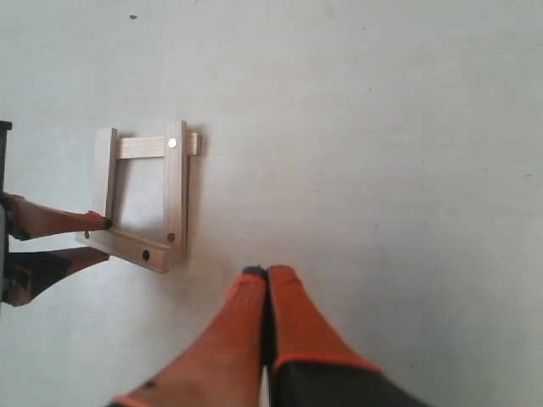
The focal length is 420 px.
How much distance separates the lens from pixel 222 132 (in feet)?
1.070

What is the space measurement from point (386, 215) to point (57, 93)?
34.2 centimetres

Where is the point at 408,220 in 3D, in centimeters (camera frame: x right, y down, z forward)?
(8.4, 2.1, 25.6)

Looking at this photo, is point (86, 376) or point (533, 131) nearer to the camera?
point (533, 131)

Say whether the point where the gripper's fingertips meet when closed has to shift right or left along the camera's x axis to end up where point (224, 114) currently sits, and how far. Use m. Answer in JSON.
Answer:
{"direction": "left", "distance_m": 0.035}

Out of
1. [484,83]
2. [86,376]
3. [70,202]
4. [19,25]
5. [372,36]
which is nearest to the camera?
[484,83]

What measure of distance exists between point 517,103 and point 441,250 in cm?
9.4

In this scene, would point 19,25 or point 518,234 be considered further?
point 19,25

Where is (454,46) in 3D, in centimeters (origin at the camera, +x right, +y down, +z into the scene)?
(11.4, -8.7, 26.2)

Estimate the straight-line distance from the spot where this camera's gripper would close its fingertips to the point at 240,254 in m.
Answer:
0.184

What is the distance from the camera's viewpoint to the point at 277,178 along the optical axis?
0.299 metres

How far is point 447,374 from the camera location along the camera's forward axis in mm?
234

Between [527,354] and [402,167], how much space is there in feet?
0.392

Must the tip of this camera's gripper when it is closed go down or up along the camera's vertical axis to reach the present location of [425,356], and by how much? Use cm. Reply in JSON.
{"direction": "down", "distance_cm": 6.5}

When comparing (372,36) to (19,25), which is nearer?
(372,36)

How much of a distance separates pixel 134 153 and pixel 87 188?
65 mm

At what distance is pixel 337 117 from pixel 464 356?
163 millimetres

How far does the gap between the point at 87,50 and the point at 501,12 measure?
0.353m

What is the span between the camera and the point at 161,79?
36.3cm

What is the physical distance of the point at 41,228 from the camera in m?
0.269

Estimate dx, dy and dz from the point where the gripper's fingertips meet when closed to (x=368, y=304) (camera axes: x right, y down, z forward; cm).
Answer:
(6.1, 4.1, 13.8)

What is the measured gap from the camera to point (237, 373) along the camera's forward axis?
6.7 centimetres

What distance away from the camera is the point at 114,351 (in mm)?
335

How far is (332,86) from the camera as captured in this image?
293 mm

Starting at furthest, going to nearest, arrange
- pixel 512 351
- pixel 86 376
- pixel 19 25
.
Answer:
1. pixel 19 25
2. pixel 86 376
3. pixel 512 351

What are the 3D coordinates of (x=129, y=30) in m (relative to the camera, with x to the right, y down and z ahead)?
(-0.130, -0.144, 0.391)

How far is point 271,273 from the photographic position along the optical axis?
4.39 inches
